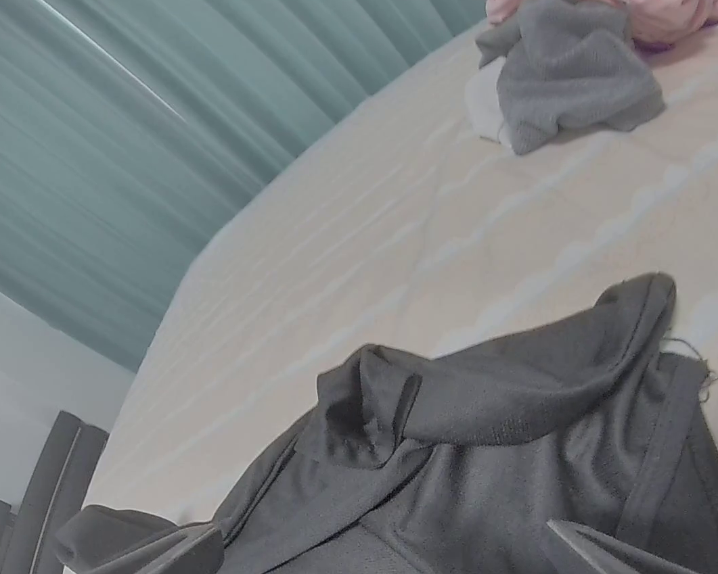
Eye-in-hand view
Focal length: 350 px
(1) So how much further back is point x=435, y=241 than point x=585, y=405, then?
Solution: 16.4 centimetres
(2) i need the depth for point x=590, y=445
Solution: 10.6 centimetres
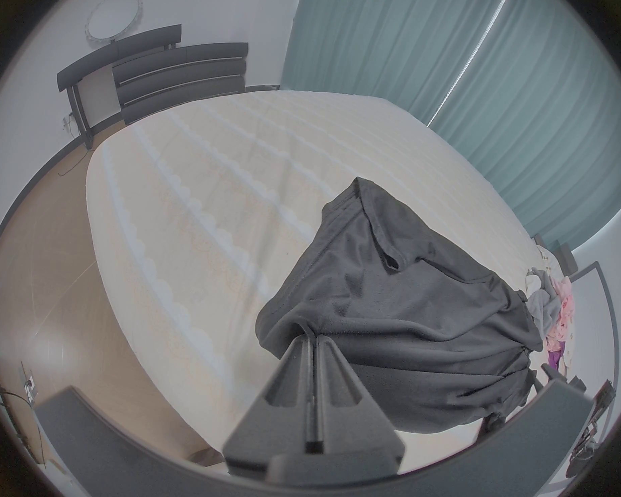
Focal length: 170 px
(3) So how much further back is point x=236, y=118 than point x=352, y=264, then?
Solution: 11.1 centimetres
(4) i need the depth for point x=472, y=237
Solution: 30.2 centimetres
